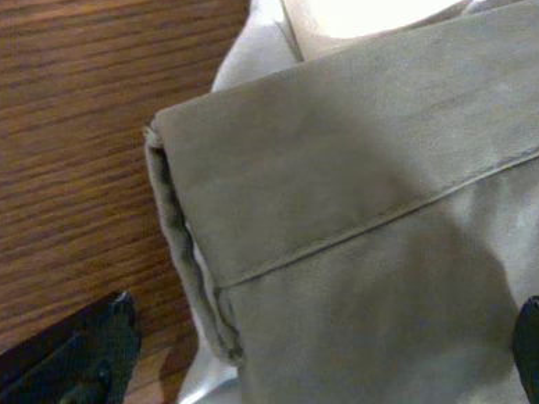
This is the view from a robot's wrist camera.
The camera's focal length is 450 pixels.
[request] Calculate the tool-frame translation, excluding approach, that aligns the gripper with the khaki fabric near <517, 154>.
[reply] right 4.4 centimetres / up 2.8 centimetres
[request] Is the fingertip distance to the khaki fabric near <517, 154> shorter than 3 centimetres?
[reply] no
